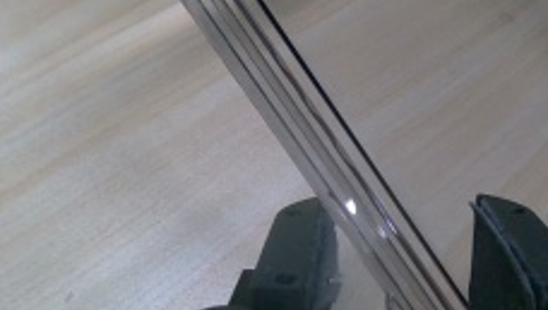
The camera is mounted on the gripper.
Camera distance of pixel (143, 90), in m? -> 0.160 m
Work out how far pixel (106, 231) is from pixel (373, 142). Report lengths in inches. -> 3.1 in
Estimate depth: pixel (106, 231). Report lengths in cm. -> 13.6 cm
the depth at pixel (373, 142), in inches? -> 6.3 in
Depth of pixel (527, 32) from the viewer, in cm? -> 19.6 cm
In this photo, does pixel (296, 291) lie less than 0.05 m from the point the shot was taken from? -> no
